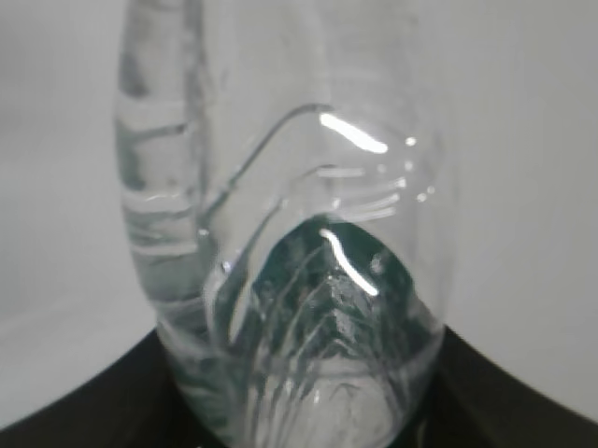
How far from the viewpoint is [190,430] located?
9.4 centimetres

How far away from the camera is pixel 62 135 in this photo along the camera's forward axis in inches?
9.78

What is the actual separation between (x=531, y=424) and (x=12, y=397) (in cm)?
24.5

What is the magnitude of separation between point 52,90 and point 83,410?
21.9 centimetres

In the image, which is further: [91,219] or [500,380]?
[91,219]

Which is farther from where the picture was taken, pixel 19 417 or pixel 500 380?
pixel 19 417

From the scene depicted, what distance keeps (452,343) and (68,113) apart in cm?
23.8

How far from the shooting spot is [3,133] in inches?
8.48

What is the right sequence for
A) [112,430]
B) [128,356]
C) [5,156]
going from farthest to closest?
[5,156], [128,356], [112,430]

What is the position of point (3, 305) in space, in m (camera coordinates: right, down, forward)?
(-0.142, 0.047, 0.220)

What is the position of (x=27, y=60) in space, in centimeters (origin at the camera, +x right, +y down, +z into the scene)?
(-13.4, -7.2, 22.6)

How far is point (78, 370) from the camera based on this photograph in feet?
0.882

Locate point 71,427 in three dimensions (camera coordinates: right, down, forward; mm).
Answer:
(-31, 30, 62)

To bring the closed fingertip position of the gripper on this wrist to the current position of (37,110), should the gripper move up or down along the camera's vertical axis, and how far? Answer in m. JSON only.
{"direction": "up", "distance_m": 0.074}

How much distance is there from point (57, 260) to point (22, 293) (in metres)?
0.026

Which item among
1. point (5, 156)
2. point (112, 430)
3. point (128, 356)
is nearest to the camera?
point (112, 430)

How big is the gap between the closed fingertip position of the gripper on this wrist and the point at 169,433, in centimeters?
4.8

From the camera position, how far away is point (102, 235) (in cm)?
28.1

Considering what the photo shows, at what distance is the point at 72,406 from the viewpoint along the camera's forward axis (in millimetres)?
69

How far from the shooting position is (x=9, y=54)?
217 millimetres

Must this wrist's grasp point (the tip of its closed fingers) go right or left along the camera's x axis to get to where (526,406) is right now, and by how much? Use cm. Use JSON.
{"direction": "right", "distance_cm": 3.4}

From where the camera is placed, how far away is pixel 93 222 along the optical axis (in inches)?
10.79

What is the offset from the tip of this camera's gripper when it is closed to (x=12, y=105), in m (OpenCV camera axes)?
(-0.136, -0.074, 0.099)

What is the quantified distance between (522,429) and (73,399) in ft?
0.213

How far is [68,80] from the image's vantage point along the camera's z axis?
25.1 cm

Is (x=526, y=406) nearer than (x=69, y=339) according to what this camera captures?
Yes
